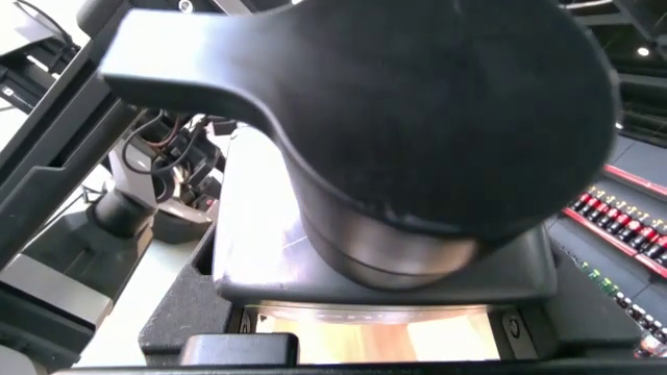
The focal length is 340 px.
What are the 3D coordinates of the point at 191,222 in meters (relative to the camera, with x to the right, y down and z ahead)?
(-0.664, 0.172, 1.598)

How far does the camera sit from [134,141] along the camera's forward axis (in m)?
0.504

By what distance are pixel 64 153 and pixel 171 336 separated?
0.751ft

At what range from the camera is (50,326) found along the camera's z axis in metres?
0.434

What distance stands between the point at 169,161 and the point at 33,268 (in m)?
0.225

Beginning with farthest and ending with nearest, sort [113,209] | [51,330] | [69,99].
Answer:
[113,209], [51,330], [69,99]

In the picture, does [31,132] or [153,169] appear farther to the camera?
[153,169]

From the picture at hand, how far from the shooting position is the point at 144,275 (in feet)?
4.881

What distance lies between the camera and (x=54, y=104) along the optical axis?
0.219 meters

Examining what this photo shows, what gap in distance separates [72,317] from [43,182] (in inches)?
12.43

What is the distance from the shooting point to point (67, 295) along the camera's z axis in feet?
1.517

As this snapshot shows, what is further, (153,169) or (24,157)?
(153,169)

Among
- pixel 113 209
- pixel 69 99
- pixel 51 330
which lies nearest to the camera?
pixel 69 99

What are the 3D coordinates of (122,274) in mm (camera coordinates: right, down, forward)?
(-338, 143, 545)

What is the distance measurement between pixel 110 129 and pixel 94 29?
63 mm

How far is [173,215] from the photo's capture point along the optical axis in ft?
5.010

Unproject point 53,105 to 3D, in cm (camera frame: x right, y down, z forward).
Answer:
(-18.1, -5.2, 21.9)

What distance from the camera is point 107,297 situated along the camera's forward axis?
1.657ft

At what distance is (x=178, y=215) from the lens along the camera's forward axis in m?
1.535

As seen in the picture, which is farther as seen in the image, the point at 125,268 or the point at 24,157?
the point at 125,268

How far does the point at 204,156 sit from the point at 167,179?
0.072 m

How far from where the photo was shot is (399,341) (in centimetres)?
102.2
